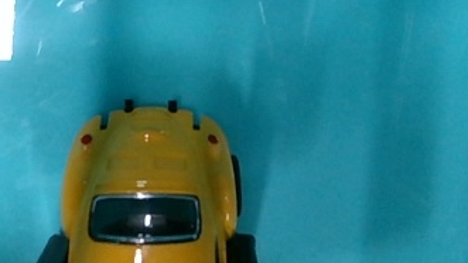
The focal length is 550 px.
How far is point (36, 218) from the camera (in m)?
0.161
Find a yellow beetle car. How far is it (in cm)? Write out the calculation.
Position in the image: (147, 236)
Edge pixels: (69, 245), (225, 245)
Size in pixels = 225 - 69 = 156 px
Real size ≈ 3.8 cm
Distance from the camera = focal length · real size / size in pixels = 550 · 3.8 / 156 = 13.4 cm
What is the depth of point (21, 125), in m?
0.156
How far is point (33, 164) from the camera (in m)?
0.159
